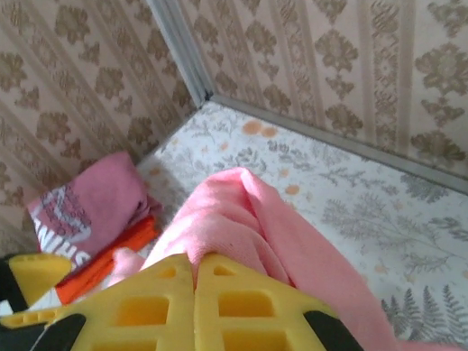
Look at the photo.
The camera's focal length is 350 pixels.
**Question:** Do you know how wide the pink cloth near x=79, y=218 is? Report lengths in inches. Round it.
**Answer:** 8

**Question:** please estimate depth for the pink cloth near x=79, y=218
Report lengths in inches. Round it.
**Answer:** 23

